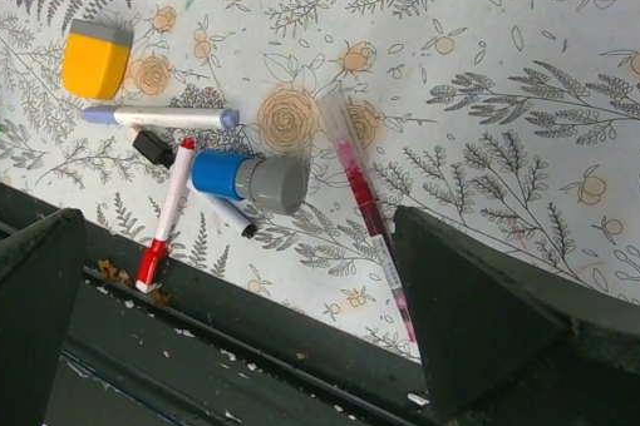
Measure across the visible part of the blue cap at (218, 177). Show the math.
True size ≈ 2.5 cm
Edges: (216, 193), (222, 152)
Size in the image = sqrt((222 - 216)^2 + (193 - 152)^2) = 41 px
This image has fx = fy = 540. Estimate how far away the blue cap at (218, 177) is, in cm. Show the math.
Distance from the camera = focal length * true size / size in the image = 540 * 2.5 / 41 = 32.9 cm
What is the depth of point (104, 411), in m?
0.39
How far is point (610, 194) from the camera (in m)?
0.25
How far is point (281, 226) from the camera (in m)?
0.33
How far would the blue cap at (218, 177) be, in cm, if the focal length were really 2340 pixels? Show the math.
Distance from the camera = focal length * true size / size in the image = 2340 * 2.5 / 41 = 142.7 cm
